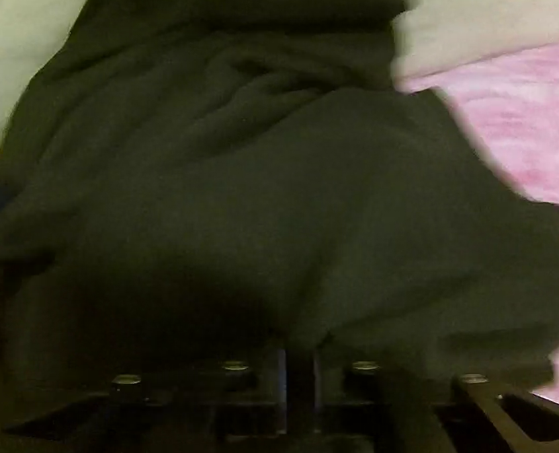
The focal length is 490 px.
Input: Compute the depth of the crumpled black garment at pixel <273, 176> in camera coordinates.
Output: Around 20.4 centimeters.
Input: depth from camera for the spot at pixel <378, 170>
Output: Around 20.8 centimeters.
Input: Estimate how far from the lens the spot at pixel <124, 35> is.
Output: Around 23.6 centimeters.
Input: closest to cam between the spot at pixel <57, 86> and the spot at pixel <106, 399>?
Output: The spot at pixel <106, 399>.
